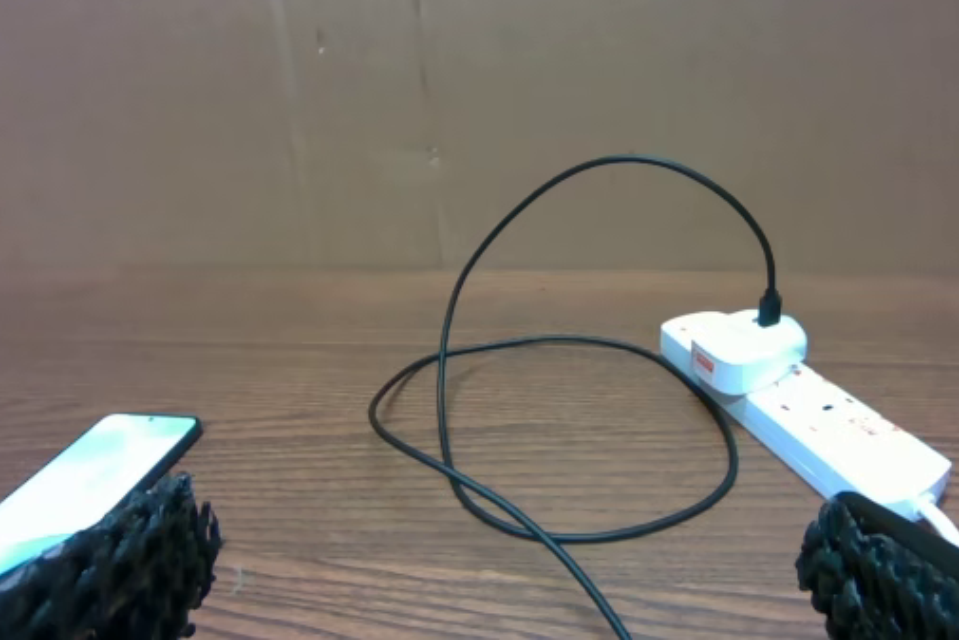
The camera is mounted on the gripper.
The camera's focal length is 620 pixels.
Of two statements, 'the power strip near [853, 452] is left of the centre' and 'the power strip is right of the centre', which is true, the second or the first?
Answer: the second
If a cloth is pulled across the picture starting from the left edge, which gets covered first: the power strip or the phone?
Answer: the phone
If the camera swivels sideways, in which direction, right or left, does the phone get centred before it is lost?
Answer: left
